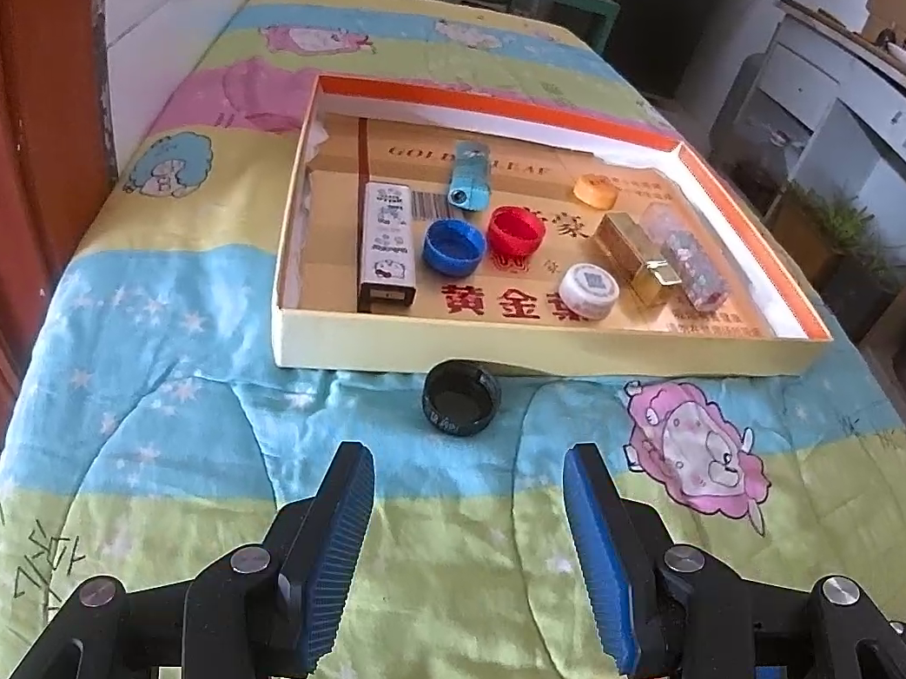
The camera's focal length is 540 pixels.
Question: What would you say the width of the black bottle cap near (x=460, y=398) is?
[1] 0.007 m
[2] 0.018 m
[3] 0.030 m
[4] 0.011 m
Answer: [3]

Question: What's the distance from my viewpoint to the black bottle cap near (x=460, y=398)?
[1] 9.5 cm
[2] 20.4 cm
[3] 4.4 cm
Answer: [2]

